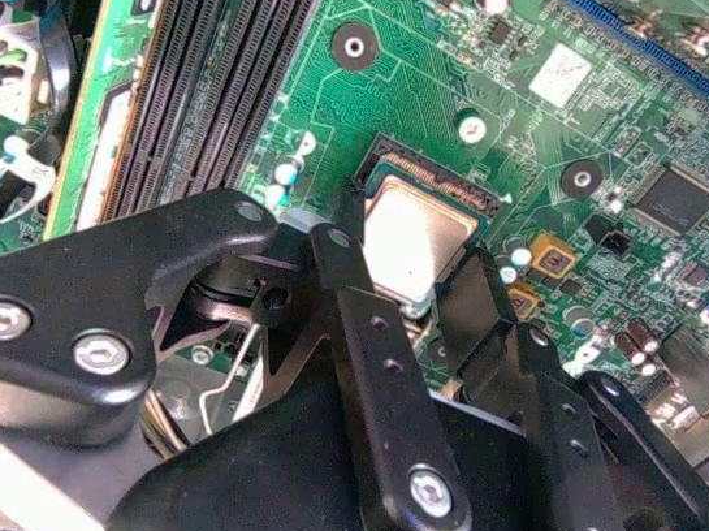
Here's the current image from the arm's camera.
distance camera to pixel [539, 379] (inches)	4.0
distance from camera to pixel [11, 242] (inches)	6.7
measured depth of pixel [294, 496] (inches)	2.5
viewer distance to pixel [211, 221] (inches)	4.0
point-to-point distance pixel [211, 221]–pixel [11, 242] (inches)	4.3
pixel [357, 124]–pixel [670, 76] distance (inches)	3.3
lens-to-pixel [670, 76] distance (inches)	5.3
